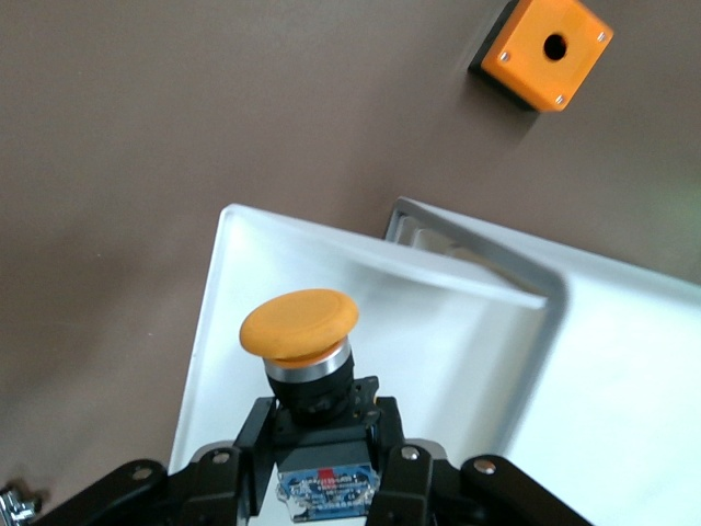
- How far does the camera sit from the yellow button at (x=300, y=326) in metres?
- I'd say 0.134m.
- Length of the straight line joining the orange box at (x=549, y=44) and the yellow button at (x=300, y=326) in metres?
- It's about 0.351m.
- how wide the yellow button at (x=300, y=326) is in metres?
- 0.039m
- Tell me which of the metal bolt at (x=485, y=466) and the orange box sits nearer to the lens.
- Closer: the metal bolt
